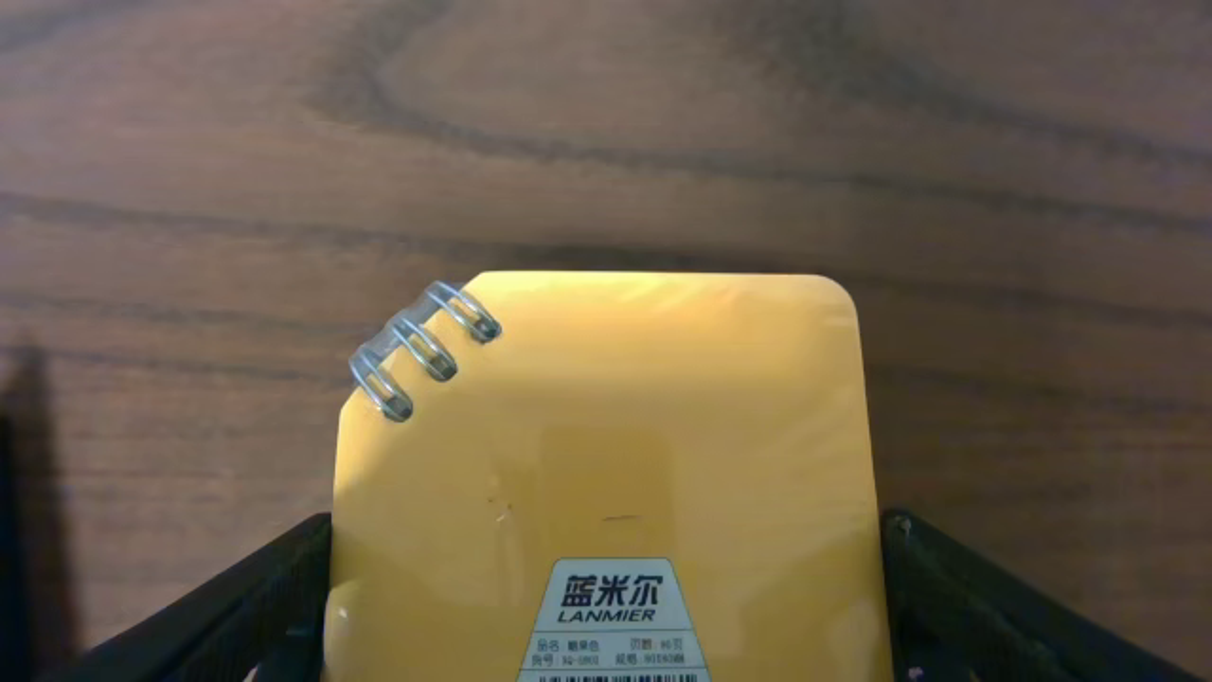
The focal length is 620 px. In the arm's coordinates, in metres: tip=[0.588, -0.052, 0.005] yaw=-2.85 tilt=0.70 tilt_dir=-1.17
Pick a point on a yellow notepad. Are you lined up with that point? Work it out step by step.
Yellow notepad: at (603, 508)
Spot straight below the gripper: (599, 564)
Offset right in the picture ≈ 0.002 m
Offset up in the picture ≈ 0.009 m
Picture right, in the arm's axes = (cos(yaw), sin(yaw)) = (cos(-2.85), sin(-2.85)) = (-0.958, -0.287)
Picture up, in the arm's axes = (-sin(yaw), cos(yaw)) = (0.287, -0.958)
Move = offset right × picture right + offset up × picture up = 0.002 × (-0.958, -0.287) + 0.009 × (0.287, -0.958) = (0.001, -0.009) m
Goal = tip + move = (0.588, -0.052) + (0.001, -0.009) = (0.589, -0.061) m
Length of the move = √(0.001² + (-0.009)²) = 0.009 m
Lined up (within 0.02 m)? 0.009 < 0.02, so yes
